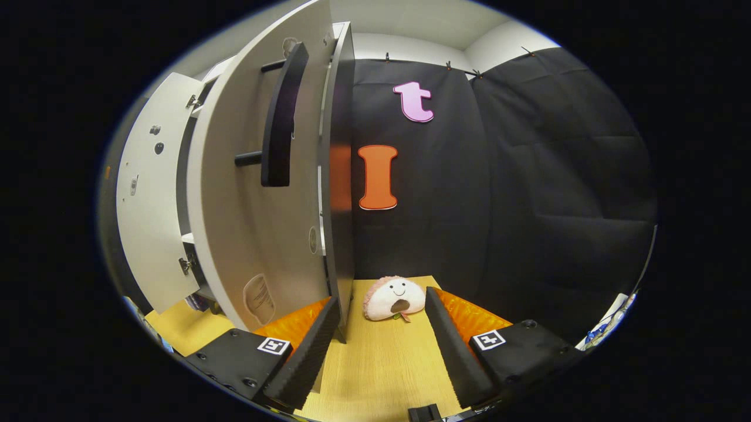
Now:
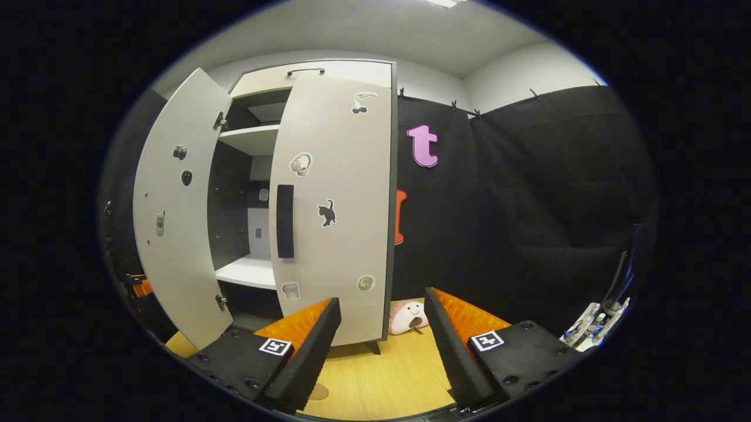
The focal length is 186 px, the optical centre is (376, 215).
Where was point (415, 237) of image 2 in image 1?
[410, 200]
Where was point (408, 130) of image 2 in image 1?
[394, 87]
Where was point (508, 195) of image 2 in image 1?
[522, 152]
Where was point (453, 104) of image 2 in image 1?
[447, 64]
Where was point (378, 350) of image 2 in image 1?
[344, 338]
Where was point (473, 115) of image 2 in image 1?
[473, 75]
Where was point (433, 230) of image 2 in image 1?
[433, 194]
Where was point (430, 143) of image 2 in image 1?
[423, 98]
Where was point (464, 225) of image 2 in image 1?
[472, 190]
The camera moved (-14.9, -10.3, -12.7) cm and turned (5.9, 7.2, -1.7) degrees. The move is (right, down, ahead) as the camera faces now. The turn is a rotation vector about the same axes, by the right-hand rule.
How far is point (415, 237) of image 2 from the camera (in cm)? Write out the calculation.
Same point in image 1: (410, 200)
Lens distortion: small
Corrected for the turn = (410, 200) rotated by (-5.9, -7.2, 1.7) degrees = (386, 220)
Disparity in x = 386 - 415 = -29 px
Pixels from centre = 386 - 376 = 10 px
Depth = (focal length · move right - pixels from centre · move ahead) / disparity = (186 · (-14.9) - 10 · (-12.7)) / (-29) = (-2771.4 - (-127)) / (-29) = -2644.4 / (-29) = 91.2 cm
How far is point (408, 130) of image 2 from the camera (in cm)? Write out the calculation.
Same point in image 1: (394, 87)
Lens distortion: too large to triangulate
Depth ≈ 90.6 cm
